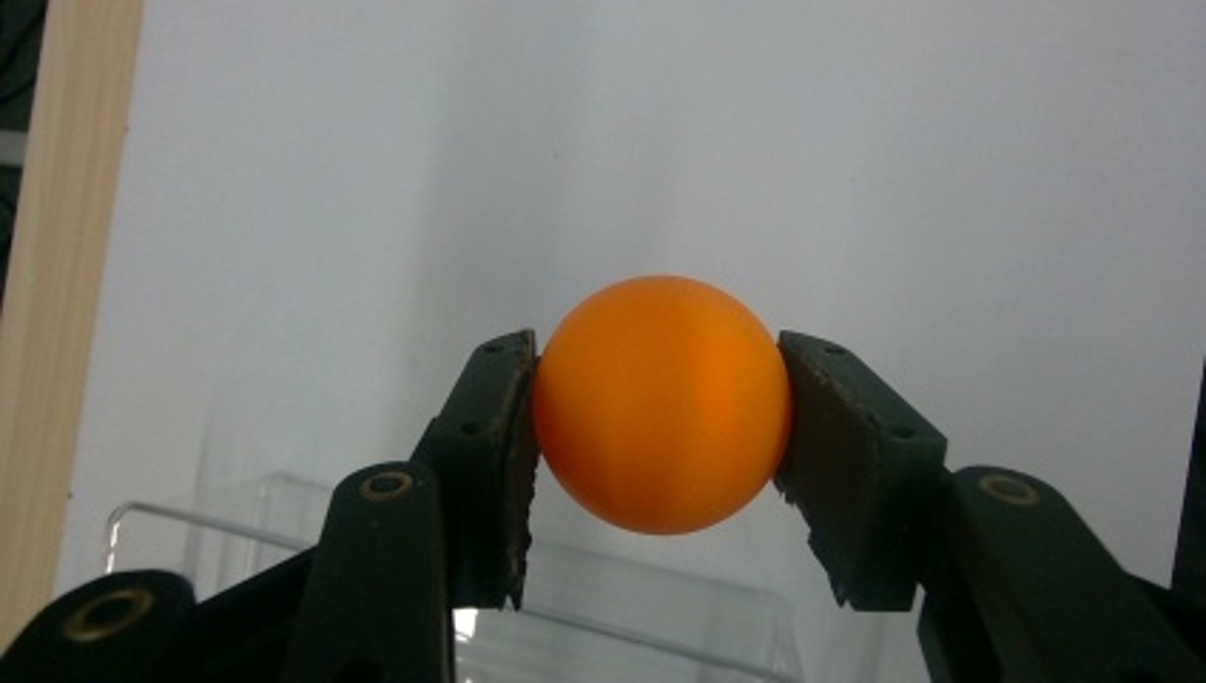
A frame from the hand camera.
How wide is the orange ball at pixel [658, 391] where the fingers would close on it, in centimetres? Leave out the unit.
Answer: 3.4
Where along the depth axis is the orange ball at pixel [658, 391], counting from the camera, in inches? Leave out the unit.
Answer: 3.0
